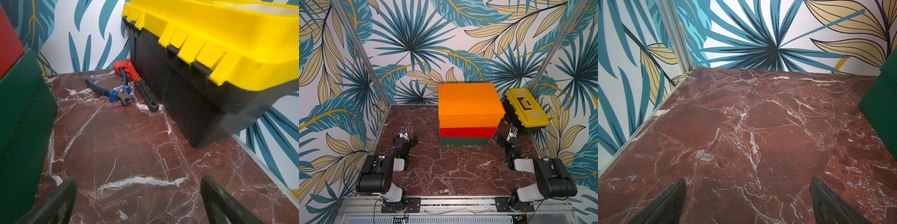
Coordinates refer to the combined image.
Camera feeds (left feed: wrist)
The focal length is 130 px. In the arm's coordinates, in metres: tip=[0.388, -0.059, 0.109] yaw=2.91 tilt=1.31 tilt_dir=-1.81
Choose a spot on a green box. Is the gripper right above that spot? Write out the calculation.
Green box: pixel (4, 124)
Where the gripper would land: (137, 214)
Error right in the image: about -0.143 m
Error up in the image: about 0.053 m
Image right, in the arm's axes = (cos(yaw), sin(yaw)) = (cos(2.91), sin(2.91)) = (-0.973, 0.230)
Image up, in the arm's axes = (-sin(yaw), cos(yaw)) = (-0.230, -0.973)
Move = error right * image right + error up * image up = -0.143 * (-0.973, 0.230) + 0.053 * (-0.230, -0.973) = (0.127, -0.084) m
New position = tip + move = (0.388, -0.059) + (0.127, -0.084) = (0.515, -0.143) m
Length of the move = sqrt(0.127^2 + (-0.084)^2) = 0.152 m
Lined up (within 0.02 m)? 0.152 >= 0.02, so no
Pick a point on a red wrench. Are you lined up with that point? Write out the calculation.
Red wrench: pixel (130, 71)
Where the gripper would land: (137, 214)
Error right in the image: about -0.023 m
Error up in the image: about 0.304 m
Image right, in the arm's axes = (cos(yaw), sin(yaw)) = (cos(2.91), sin(2.91)) = (-0.973, 0.230)
Image up, in the arm's axes = (-sin(yaw), cos(yaw)) = (-0.230, -0.973)
Move = error right * image right + error up * image up = -0.023 * (-0.973, 0.230) + 0.304 * (-0.230, -0.973) = (-0.048, -0.301) m
New position = tip + move = (0.388, -0.059) + (-0.048, -0.301) = (0.340, -0.360) m
Length of the move = sqrt((-0.048)^2 + (-0.301)^2) = 0.305 m
Lined up (within 0.02 m)? 0.305 >= 0.02, so no
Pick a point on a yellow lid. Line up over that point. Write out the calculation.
Yellow lid: pixel (234, 38)
Where the gripper would land: (137, 214)
Error right in the image: about 0.089 m
Error up in the image: about 0.096 m
Image right, in the arm's axes = (cos(yaw), sin(yaw)) = (cos(2.91), sin(2.91)) = (-0.973, 0.230)
Image up, in the arm's axes = (-sin(yaw), cos(yaw)) = (-0.230, -0.973)
Move = error right * image right + error up * image up = 0.089 * (-0.973, 0.230) + 0.096 * (-0.230, -0.973) = (-0.109, -0.073) m
New position = tip + move = (0.388, -0.059) + (-0.109, -0.073) = (0.279, -0.132) m
Length of the move = sqrt((-0.109)^2 + (-0.073)^2) = 0.131 m
Lined up before the move (within 0.02 m)? 0.131 >= 0.02, so no
